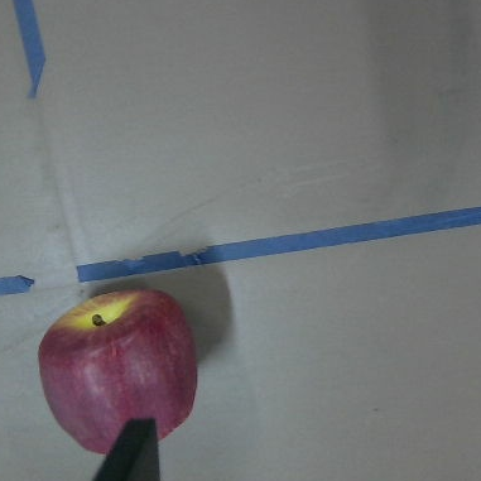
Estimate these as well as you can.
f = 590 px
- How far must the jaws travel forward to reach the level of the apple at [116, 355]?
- around 4.2 in
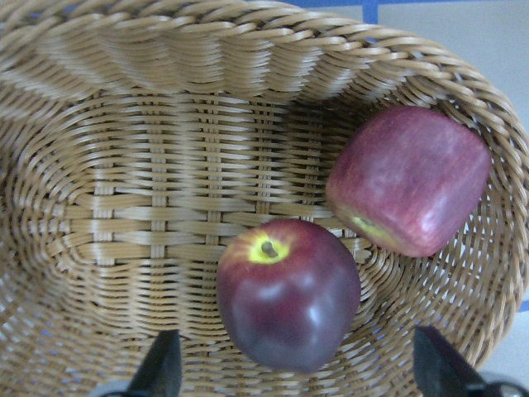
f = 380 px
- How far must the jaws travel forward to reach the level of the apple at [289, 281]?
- around 1.0 in
